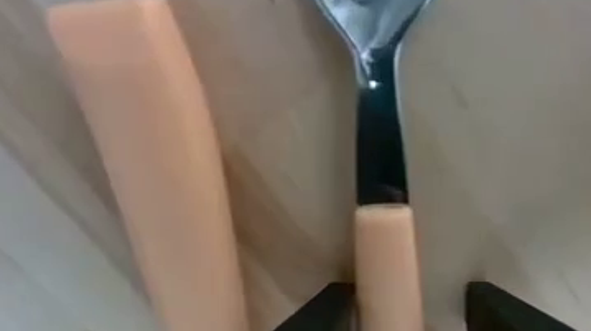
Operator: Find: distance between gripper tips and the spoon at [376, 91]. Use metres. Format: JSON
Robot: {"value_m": 0.047}
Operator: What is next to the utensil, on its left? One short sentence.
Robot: A long, peach-coloured piece is next to the utensil on its left.
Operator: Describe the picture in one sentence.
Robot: A metal utensil with a peach-coloured handle lies on a pale wood-like surface beside a long peach-coloured piece, with dark gripper tips at the bottom edge.
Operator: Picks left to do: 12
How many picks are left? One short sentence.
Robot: There are 12 picks left.
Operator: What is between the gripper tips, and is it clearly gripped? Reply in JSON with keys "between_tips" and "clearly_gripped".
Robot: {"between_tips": "peach-coloured utensil handle", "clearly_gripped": false}
